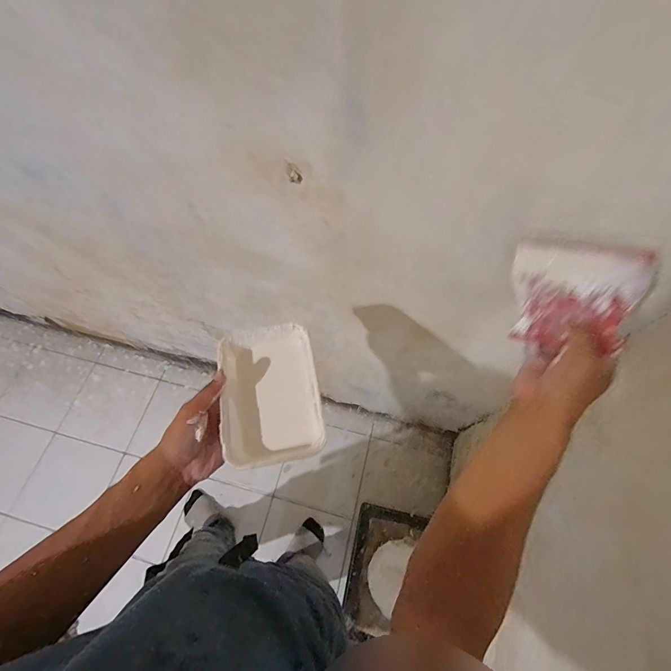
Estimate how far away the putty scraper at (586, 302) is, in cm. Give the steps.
Edge pixels: (511, 273), (658, 272)
Physical size ≈ 16.0 cm
Apparent size = √((658 - 511)² + (273 - 272)²) = 147 px
Focal length ≈ 360 px
Depth = focal length × physical size / apparent size = 360 × 16.0 / 147 = 39.2 cm
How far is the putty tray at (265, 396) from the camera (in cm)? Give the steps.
Edge pixels: (273, 326), (273, 464)
Physical size ≈ 17.5 cm
Apparent size = 464 - 326 = 138 px
Depth = focal length × physical size / apparent size = 360 × 17.5 / 138 = 45.7 cm
